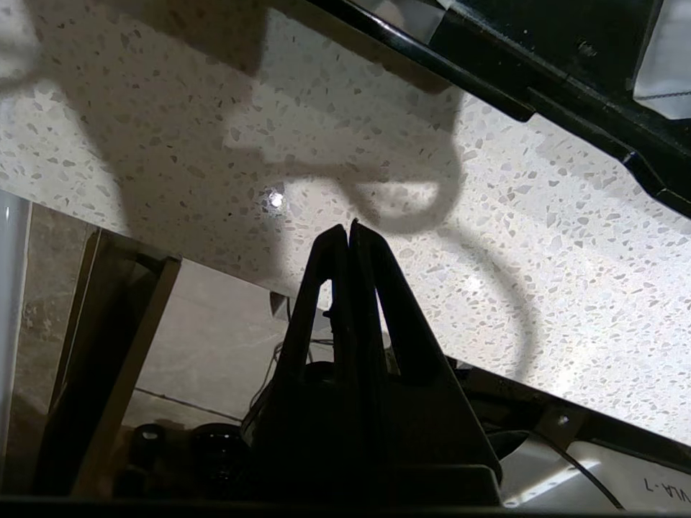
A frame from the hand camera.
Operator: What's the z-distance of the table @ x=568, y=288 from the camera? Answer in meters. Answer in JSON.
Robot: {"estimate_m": 0.221}
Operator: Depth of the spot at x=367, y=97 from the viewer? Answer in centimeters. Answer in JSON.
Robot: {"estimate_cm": 16.0}
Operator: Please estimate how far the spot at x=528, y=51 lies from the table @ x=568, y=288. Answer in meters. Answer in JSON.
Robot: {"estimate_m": 0.117}
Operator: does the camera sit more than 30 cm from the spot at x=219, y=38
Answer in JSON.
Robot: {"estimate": false}
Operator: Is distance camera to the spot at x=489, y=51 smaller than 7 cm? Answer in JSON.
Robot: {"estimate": false}
